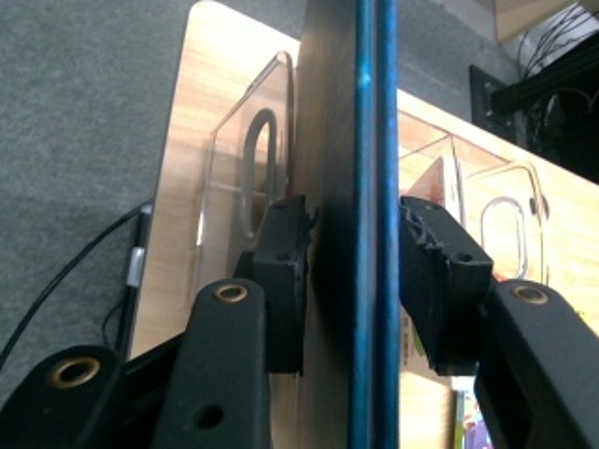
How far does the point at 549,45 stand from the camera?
203.4 centimetres

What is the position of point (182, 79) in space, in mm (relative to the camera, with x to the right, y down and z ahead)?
(-100, -124, 349)

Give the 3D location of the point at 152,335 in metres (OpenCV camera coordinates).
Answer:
(-0.107, 0.082, 0.299)

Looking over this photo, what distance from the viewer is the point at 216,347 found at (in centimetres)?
6.1

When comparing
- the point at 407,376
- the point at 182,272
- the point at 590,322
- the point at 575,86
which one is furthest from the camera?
the point at 575,86

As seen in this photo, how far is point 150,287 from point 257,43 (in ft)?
0.821

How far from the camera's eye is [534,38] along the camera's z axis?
6.813 feet

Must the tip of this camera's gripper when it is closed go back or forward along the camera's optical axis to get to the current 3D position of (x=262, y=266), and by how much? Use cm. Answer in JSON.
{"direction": "back", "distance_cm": 3.5}

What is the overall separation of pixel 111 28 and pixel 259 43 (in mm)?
771

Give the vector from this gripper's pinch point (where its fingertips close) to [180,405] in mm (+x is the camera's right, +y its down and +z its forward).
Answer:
(-29, 16, -61)

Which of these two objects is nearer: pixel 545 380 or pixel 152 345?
pixel 545 380

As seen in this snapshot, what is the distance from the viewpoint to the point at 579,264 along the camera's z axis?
0.643 meters

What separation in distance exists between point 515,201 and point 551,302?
0.310 m

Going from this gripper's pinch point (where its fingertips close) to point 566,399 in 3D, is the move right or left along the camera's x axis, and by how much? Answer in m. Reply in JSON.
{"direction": "right", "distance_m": 0.019}

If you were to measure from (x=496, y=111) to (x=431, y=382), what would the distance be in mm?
1707

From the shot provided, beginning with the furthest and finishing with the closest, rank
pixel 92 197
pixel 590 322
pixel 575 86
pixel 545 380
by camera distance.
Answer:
pixel 575 86 > pixel 92 197 > pixel 590 322 > pixel 545 380

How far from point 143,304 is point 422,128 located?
0.249m

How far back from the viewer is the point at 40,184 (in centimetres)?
83.9

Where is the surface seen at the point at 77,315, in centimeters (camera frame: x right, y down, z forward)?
(-44.9, 18.4, 83.0)

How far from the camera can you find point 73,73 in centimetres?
91.4

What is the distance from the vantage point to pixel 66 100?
0.895 meters

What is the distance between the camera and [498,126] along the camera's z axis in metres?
1.792

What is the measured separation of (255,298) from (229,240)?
9.62 inches

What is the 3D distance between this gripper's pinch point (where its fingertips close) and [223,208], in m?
0.217

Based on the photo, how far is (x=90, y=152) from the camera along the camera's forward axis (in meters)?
0.901

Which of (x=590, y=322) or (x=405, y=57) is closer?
(x=590, y=322)

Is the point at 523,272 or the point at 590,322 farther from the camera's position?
the point at 590,322
